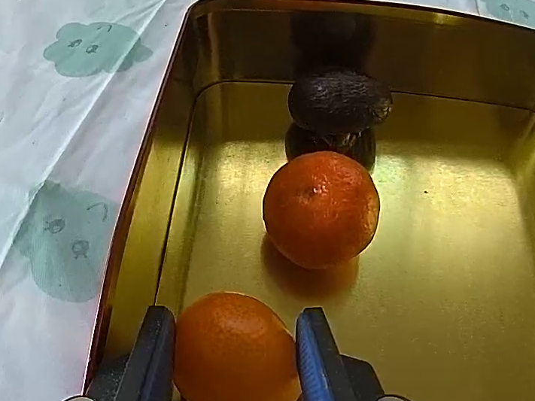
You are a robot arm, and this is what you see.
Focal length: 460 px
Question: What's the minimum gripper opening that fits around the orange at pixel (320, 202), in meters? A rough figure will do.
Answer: 0.04

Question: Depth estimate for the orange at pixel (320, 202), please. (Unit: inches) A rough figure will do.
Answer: 5

